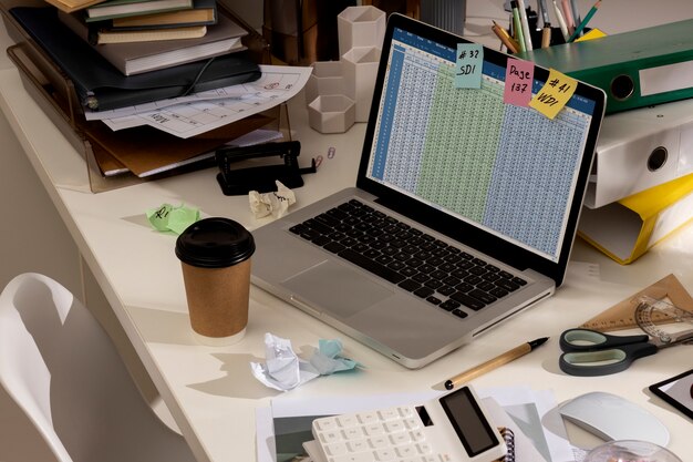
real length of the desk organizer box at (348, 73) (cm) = 17
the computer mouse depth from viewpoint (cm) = 135
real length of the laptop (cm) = 36
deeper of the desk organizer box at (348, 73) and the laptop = desk organizer box
